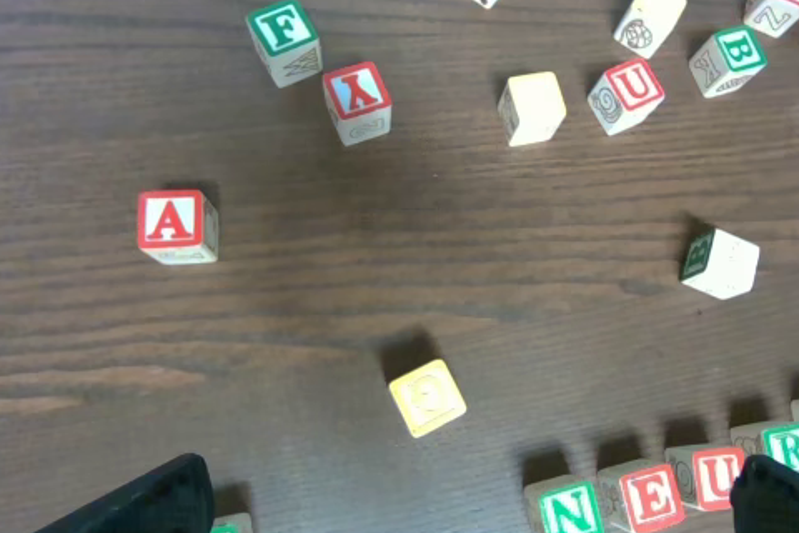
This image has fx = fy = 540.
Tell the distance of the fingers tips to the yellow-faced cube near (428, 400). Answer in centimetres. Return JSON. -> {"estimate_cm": 17.6}
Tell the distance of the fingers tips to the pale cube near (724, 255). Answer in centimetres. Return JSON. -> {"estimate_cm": 27.2}
